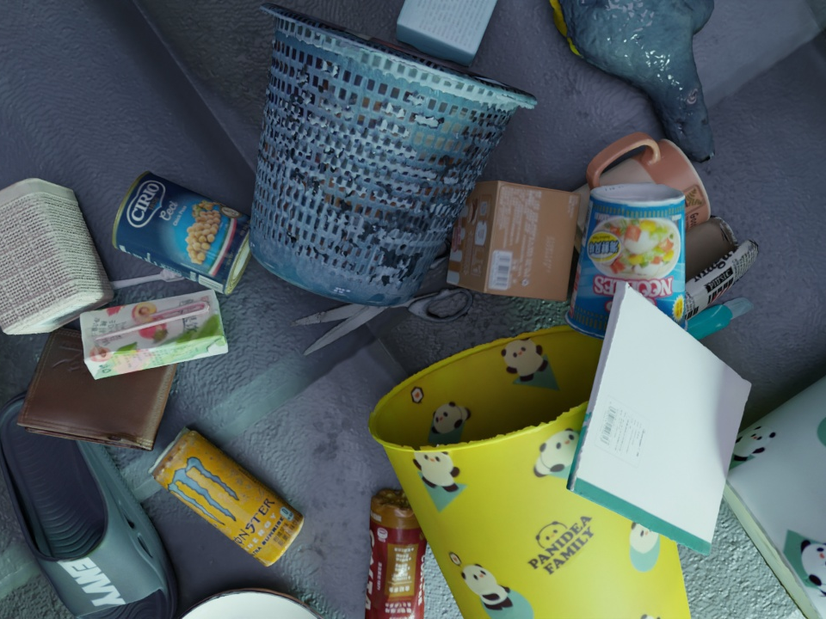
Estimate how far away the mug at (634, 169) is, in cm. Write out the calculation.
Edges: (573, 191), (706, 191)
Real span across the line of sight ~ 11.6 cm
Apparent span = 706 - 573 = 133 px
Focal length ~ 790 px
Depth = focal length * real span / apparent span = 790 * 11.6 / 133 = 68.9 cm
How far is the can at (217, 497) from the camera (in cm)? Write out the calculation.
Edges: (166, 449), (290, 545)
Real span across the line of sight ~ 14.8 cm
Apparent span = sqrt((290 - 166)**2 + (545 - 449)**2) = 157 px
Depth = focal length * real span / apparent span = 790 * 14.8 / 157 = 74.5 cm
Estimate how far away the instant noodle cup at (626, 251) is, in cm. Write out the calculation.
Edges: (602, 186), (602, 338)
Real span across the line of sight ~ 12.1 cm
Apparent span = 338 - 186 = 152 px
Depth = focal length * real span / apparent span = 790 * 12.1 / 152 = 62.9 cm
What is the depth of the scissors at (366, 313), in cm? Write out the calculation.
Edges: (310, 344), (471, 306)
Real span across the line of sight ~ 15.7 cm
Apparent span = sqrt((471 - 310)**2 + (344 - 306)**2) = 165 px
Depth = focal length * real span / apparent span = 790 * 15.7 / 165 = 75.2 cm
